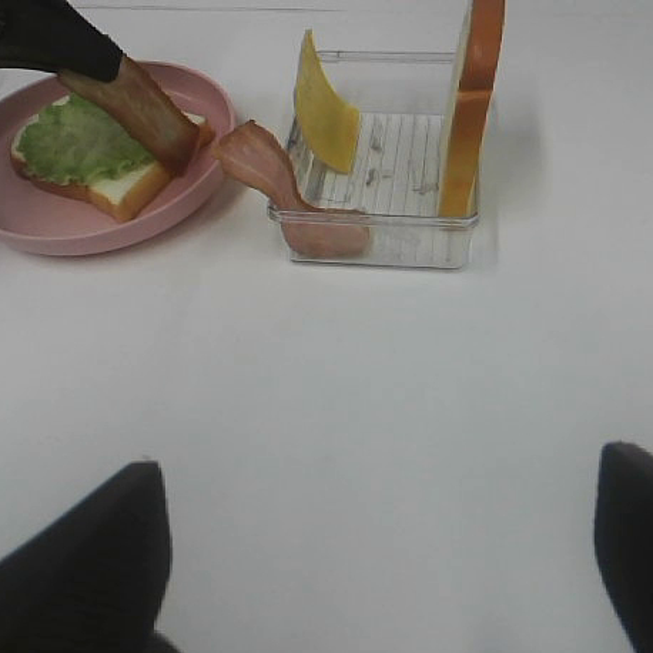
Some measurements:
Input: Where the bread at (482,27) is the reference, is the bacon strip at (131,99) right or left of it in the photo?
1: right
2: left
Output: 2
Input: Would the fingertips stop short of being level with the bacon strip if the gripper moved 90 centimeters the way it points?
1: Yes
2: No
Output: 2
